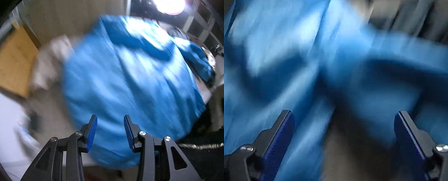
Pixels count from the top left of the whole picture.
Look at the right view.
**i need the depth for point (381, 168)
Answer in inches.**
about 11.7in

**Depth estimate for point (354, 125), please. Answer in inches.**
about 13.6in

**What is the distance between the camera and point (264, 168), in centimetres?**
about 7.3cm

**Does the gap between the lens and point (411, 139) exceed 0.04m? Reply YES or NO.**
YES

